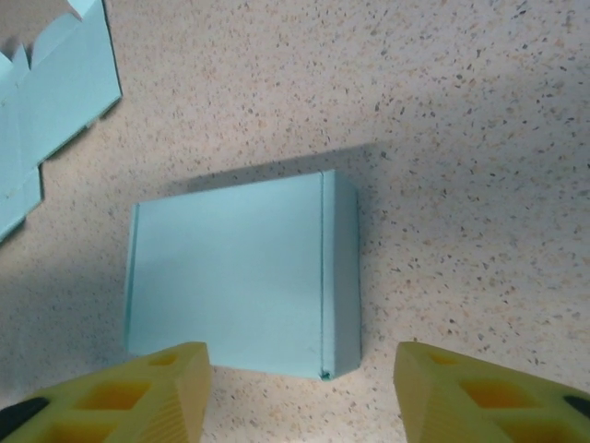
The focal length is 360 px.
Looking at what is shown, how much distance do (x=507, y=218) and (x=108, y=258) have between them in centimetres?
31.2

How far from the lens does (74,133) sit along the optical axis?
377mm

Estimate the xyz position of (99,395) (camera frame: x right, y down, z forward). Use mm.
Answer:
(-38, 33, 69)

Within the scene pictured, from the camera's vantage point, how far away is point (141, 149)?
12.84 inches

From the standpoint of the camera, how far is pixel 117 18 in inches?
15.10

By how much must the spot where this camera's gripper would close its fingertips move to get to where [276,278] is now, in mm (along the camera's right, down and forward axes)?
(-12, -7, 95)

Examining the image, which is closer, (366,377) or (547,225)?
(547,225)

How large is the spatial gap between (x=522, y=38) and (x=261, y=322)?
0.667 ft

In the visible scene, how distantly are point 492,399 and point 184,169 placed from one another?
0.27 meters

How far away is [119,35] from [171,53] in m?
0.10

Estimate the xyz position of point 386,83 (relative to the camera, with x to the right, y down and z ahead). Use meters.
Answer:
(0.056, -0.087, 0.222)

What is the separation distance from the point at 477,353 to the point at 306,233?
0.10 m

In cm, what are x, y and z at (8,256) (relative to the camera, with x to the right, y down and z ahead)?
(-33.1, 3.5, 41.1)

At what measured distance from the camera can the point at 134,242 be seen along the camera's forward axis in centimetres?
24.6

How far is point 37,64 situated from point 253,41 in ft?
1.11

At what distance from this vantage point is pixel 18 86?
18.27 inches

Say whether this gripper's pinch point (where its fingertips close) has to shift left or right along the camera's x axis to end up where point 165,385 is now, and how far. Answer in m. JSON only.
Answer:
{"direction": "left", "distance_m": 0.026}

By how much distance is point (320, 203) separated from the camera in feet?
0.60

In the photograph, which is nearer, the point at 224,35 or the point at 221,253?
the point at 221,253

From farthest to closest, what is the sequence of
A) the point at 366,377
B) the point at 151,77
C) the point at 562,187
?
the point at 151,77, the point at 366,377, the point at 562,187

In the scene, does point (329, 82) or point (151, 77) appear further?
point (151, 77)

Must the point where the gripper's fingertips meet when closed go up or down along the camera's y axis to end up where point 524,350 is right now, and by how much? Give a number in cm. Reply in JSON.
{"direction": "down", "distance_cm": 2.3}

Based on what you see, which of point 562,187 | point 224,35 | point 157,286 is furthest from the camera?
point 224,35

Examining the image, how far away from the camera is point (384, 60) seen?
225 mm

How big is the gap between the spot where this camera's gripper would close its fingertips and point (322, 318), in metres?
0.08

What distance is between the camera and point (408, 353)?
0.270ft

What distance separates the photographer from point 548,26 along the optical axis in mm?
184
